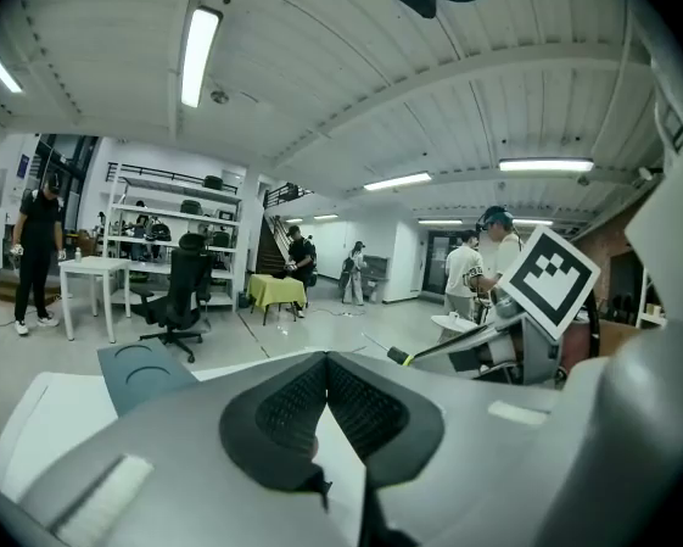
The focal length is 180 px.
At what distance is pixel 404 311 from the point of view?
4635 millimetres

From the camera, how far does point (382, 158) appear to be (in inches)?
111.93

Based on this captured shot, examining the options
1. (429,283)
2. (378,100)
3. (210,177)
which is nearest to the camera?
(378,100)

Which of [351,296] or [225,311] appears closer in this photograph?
[225,311]

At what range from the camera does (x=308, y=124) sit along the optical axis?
209.3 cm

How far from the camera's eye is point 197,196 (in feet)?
7.89

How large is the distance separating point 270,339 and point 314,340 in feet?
1.87

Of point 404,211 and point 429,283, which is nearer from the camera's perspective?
point 404,211

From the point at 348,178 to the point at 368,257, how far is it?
2.38 m

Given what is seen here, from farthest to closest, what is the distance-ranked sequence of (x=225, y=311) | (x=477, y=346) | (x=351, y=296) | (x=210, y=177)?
(x=351, y=296)
(x=225, y=311)
(x=210, y=177)
(x=477, y=346)

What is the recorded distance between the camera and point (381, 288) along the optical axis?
5139 millimetres

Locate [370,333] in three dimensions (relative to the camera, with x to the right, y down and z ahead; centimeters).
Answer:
(47.8, 96.9, 291.1)

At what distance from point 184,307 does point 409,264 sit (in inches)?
222.47

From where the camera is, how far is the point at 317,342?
2.28 meters

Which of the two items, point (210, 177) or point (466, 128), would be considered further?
point (210, 177)

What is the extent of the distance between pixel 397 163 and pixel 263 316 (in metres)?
3.50

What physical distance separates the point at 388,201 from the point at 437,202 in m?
1.31

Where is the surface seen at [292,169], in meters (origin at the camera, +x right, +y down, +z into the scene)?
(-1.022, -2.222, 3.512)

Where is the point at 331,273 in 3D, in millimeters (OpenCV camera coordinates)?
(-334, 1, 6274)

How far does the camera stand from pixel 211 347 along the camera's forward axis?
5.191ft

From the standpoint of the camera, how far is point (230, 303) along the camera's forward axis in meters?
2.67

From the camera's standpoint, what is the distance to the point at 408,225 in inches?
208.00

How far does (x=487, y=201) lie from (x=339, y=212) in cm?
429.2
